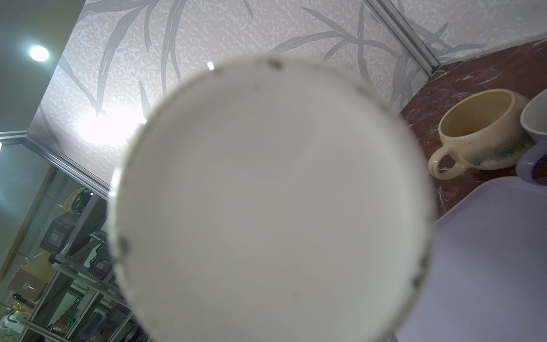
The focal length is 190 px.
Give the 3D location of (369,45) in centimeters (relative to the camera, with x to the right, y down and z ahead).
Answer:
(33.7, -38.7, 62.5)

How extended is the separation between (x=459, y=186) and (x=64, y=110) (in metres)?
1.083

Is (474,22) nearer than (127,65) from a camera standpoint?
Yes

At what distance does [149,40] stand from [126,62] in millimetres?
99

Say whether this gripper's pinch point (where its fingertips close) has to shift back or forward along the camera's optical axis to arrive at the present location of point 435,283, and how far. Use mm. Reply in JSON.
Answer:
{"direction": "forward", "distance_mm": 179}

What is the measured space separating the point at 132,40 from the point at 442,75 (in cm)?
92.5

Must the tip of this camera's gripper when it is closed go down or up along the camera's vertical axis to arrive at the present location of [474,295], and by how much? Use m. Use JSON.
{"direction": "down", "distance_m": 0.090}

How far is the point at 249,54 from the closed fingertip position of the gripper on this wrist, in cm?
67.1

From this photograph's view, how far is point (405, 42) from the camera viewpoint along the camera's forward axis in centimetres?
60.6

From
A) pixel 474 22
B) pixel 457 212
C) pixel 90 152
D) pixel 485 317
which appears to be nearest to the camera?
pixel 485 317

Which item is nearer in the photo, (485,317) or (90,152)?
(485,317)

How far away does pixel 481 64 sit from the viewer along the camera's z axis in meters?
0.451

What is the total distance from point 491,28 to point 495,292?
557 millimetres

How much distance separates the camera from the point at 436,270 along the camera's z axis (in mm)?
282

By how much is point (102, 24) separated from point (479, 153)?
94.9 centimetres

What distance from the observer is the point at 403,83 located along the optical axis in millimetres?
656

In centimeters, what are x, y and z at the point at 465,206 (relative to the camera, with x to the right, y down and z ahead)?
(30.8, 4.9, 29.7)

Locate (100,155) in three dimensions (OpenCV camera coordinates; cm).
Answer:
(-59.6, -5.7, 69.3)

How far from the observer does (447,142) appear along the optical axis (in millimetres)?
301

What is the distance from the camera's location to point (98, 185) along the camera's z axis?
700 millimetres

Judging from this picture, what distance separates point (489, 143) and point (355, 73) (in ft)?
1.557

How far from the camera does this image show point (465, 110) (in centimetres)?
31.7

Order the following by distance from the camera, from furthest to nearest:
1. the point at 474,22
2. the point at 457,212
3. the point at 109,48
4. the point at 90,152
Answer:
the point at 90,152 → the point at 109,48 → the point at 474,22 → the point at 457,212

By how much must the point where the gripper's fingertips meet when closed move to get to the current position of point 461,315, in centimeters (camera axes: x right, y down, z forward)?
(24.0, 11.3, 14.0)

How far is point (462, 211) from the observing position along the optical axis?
0.298 metres

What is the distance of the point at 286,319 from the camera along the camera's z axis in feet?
0.213

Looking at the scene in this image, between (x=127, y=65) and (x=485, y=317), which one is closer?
(x=485, y=317)
